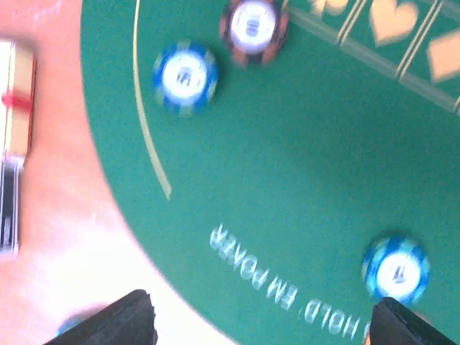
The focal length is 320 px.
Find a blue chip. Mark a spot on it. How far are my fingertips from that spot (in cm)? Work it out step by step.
Where the fingertips would meet: at (265, 312), depth: about 9.5 cm
Blue chip: at (396, 268), depth: about 20.5 cm
Ahead = object depth - fingertip depth = 20.5 - 9.5 = 11.0 cm
Right of the fingertips: about 8.5 cm
Down from the fingertips: about 1.1 cm
Total distance = sqrt(ahead^2 + right^2 + down^2) = sqrt(11.0^2 + 8.5^2 + 1.1^2) = 13.9 cm
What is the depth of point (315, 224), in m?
0.217
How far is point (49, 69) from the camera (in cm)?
21.2
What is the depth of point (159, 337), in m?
0.222
